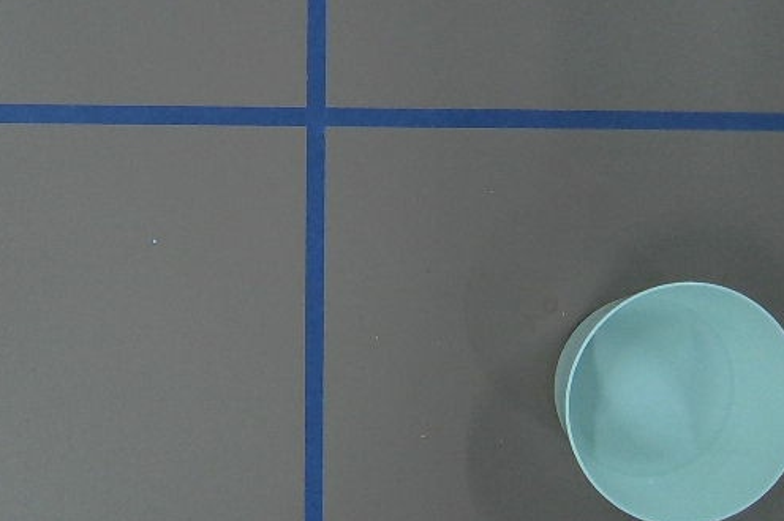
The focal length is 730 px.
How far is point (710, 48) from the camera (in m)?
0.40
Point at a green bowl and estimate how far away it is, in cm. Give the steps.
Position in the image: (680, 401)
Endpoints: (642, 291), (727, 518)
Size in pixels = sqrt((727 - 642)^2 + (518 - 291)^2) = 242 px
True size ≈ 12.2 cm
Distance = focal length * true size / size in pixels = 730 * 12.2 / 242 = 36.8 cm
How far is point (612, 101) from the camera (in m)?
0.40
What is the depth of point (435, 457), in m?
0.40
